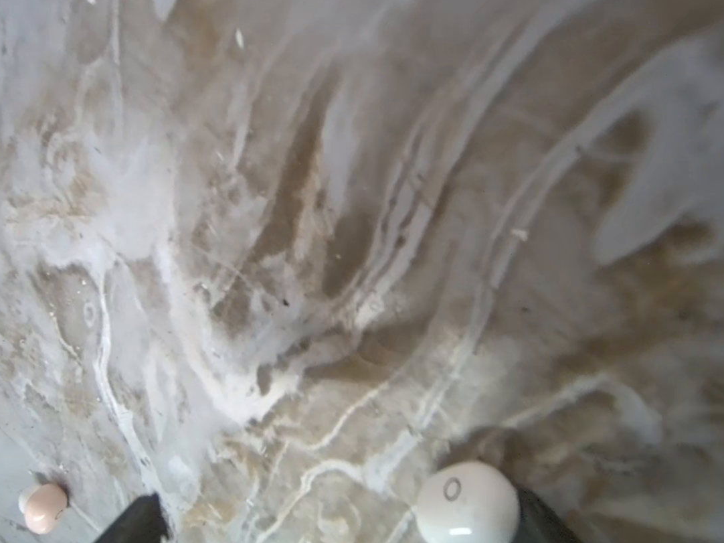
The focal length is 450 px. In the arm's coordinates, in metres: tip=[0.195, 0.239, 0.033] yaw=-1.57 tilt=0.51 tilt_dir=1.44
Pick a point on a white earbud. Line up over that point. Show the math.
White earbud: at (468, 503)
Where the gripper would land: (369, 454)
Error right in the picture ≈ 0.025 m
Error up in the picture ≈ 0.006 m, ignoring height (the point only appears below the landing spot because of the viewpoint)
Picture right, in the arm's axes = (cos(yaw), sin(yaw)) = (cos(-1.57), sin(-1.57)) = (0.001, -1.000)
Picture up, in the arm's axes = (-sin(yaw), cos(yaw)) = (1.000, 0.001)
Move = error right × picture right + error up × picture up = 0.025 × (0.001, -1.000) + 0.006 × (1.000, 0.001) = (0.006, -0.025) m
Goal = tip + move = (0.195, 0.239) + (0.006, -0.025) = (0.201, 0.214) m
Distance to move = √(0.006² + (-0.025)²) = 0.026 m
Already lined up (within 0.02 m)? 0.026 ≥ 0.02, so no
